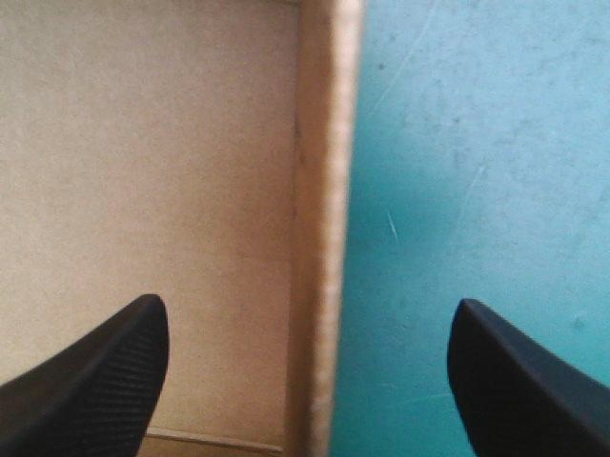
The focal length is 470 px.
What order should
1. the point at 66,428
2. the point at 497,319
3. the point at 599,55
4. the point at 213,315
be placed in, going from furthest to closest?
the point at 213,315
the point at 599,55
the point at 497,319
the point at 66,428

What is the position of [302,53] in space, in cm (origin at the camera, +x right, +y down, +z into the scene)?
(0.0, -5.0, 15.6)

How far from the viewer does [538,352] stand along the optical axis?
92mm

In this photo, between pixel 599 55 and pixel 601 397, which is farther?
pixel 599 55

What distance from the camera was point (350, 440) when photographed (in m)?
0.194

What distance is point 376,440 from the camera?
0.632ft

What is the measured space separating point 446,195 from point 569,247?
0.047 metres

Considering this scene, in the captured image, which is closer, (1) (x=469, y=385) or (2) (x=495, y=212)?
(1) (x=469, y=385)

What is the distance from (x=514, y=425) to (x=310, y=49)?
12.0cm

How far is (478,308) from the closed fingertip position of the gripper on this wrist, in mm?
42

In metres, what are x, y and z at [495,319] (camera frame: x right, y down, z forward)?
(0.043, 0.025, 0.106)

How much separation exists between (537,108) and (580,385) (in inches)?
3.98

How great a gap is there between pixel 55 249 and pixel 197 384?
3.02 inches

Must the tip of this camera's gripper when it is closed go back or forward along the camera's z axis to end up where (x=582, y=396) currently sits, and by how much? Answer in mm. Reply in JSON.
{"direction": "back", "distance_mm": 45}

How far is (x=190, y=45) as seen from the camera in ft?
0.522

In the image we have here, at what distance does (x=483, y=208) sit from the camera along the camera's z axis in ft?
0.541

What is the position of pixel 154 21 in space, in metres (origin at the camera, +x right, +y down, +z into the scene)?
(-0.049, -0.062, 0.158)

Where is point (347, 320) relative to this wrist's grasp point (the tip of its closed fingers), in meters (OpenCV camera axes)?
(0.015, 0.012, 0.058)

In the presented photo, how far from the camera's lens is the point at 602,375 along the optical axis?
0.581 ft

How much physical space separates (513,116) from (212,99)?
0.332ft

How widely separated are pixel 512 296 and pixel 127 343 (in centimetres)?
13.5

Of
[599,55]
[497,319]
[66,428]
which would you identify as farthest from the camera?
[599,55]

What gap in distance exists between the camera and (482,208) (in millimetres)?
165

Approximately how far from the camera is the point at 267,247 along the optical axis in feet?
0.573

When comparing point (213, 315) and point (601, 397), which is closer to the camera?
point (601, 397)

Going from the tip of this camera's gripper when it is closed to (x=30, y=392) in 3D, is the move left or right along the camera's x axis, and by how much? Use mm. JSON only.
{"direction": "left", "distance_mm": 44}

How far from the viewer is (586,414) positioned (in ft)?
0.235
